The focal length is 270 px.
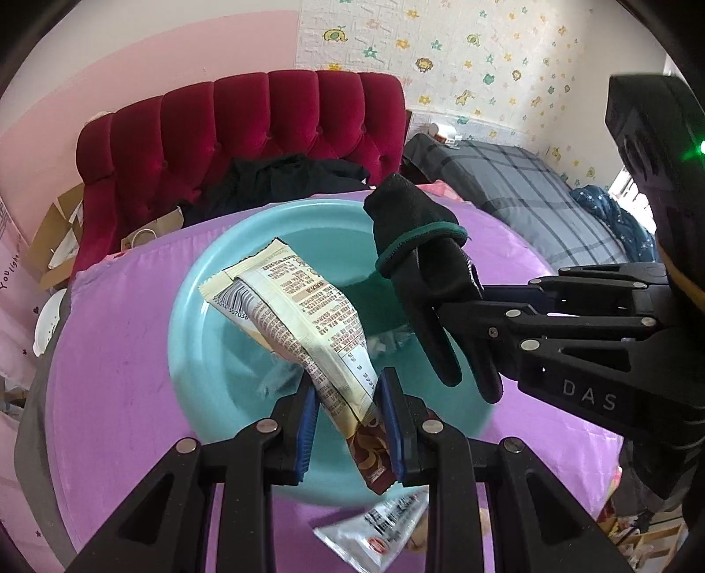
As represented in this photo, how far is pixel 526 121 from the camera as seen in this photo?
1.22 meters

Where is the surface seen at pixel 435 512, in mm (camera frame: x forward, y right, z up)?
(46, 20, -47)

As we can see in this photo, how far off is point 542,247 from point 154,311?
1.11m

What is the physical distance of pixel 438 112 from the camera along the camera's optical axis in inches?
40.86

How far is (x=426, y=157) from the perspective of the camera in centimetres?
106.4

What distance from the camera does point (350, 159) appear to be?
35.98 inches

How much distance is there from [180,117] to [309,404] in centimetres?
93.6

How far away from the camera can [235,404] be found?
0.20 m

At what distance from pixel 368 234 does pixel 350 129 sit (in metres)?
0.78

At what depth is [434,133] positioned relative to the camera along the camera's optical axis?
1.05 metres

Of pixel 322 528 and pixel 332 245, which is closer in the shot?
pixel 322 528

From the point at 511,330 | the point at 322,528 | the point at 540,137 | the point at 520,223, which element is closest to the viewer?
the point at 511,330

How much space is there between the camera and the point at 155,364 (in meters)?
0.23

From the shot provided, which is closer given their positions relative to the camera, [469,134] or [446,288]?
[446,288]

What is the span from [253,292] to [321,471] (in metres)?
0.13

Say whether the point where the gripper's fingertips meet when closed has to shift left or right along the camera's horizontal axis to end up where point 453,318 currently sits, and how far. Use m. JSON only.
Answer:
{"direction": "right", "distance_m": 0.056}

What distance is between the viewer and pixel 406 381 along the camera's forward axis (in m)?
0.27

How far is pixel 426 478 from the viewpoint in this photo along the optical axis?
64 millimetres

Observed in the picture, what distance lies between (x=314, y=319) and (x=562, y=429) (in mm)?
362

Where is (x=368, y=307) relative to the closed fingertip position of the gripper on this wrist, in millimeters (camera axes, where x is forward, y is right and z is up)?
(124, 20, 33)

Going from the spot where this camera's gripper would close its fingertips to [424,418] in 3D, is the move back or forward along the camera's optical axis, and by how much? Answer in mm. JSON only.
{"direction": "back", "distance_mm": 47}

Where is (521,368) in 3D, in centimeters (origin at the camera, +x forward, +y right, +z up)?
(7.9, 6.1, -2.2)

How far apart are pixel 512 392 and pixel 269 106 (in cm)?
97.7

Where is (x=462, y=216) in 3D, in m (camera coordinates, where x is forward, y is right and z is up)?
(0.432, 0.204, 0.158)

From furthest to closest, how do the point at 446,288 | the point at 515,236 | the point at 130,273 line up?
the point at 515,236
the point at 130,273
the point at 446,288

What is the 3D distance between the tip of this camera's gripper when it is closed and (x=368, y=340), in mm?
110
